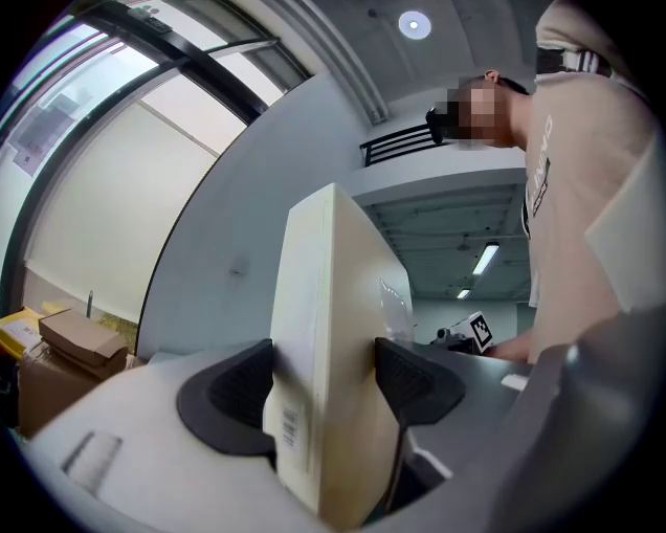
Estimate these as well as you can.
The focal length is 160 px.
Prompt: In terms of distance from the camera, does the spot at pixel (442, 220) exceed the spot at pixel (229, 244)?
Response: Yes

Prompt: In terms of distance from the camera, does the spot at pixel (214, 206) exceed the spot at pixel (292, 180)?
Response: No

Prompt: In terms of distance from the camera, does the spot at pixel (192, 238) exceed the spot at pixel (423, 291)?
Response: No

